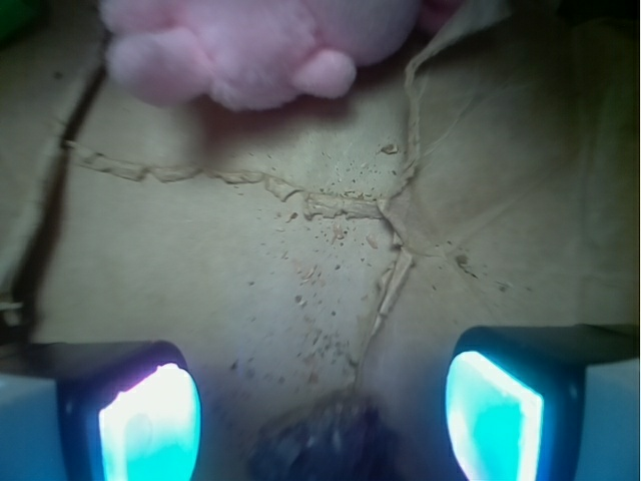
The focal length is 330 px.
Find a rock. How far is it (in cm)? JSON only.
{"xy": [325, 451], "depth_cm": 8.6}
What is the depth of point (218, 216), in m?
0.10
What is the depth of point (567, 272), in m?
0.09
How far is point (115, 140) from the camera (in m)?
0.10
